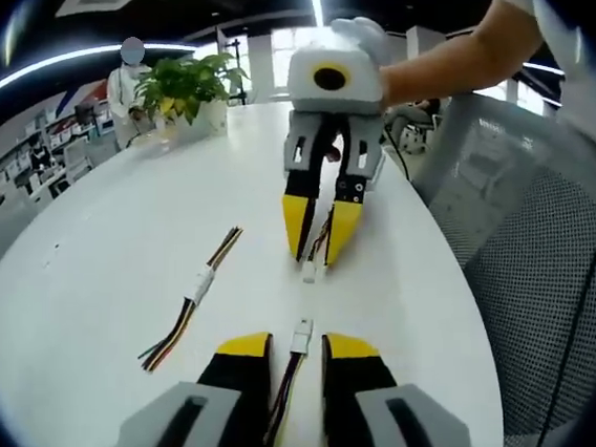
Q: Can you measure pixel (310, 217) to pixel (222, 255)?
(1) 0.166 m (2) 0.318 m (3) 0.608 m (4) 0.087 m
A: (4) 0.087 m
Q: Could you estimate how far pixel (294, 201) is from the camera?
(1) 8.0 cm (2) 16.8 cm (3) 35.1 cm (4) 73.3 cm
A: (2) 16.8 cm
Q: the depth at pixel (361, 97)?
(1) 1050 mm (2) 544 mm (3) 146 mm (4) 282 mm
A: (3) 146 mm
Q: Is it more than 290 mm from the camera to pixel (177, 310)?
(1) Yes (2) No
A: (2) No
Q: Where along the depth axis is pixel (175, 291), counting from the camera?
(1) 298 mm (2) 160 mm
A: (2) 160 mm
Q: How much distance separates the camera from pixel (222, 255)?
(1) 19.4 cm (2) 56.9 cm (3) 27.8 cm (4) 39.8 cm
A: (1) 19.4 cm
